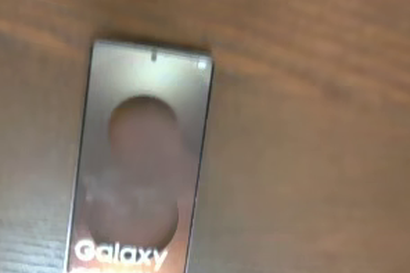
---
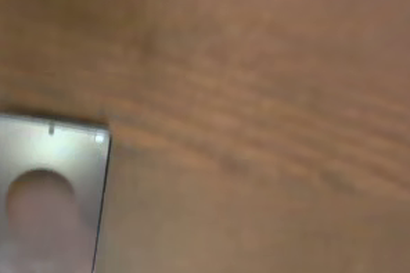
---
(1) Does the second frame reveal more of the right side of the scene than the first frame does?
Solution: Yes
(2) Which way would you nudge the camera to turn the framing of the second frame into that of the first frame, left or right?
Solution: Left
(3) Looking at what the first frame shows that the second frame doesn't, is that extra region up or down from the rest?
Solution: Down
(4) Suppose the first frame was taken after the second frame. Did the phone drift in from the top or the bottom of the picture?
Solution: The bottom
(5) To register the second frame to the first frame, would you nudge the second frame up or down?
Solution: Up
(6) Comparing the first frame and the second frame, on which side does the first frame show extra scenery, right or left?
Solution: Left
